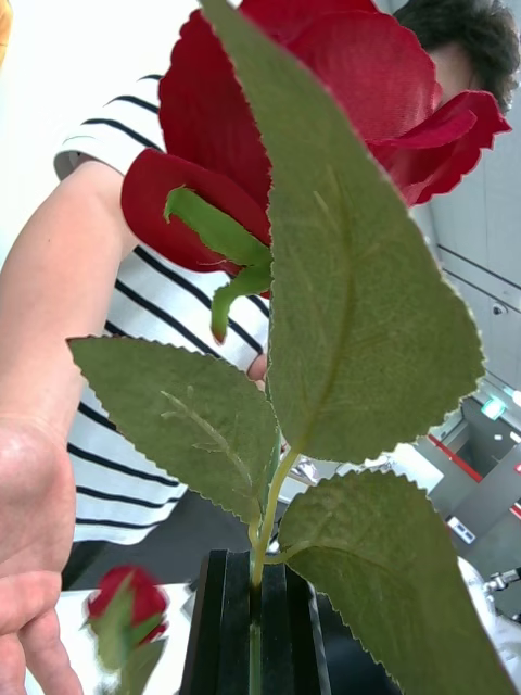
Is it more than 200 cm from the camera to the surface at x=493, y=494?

yes

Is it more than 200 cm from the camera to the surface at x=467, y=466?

yes

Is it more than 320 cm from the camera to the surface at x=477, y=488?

yes

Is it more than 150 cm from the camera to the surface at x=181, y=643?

no

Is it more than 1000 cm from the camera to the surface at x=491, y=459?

no

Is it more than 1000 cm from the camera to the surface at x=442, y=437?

no

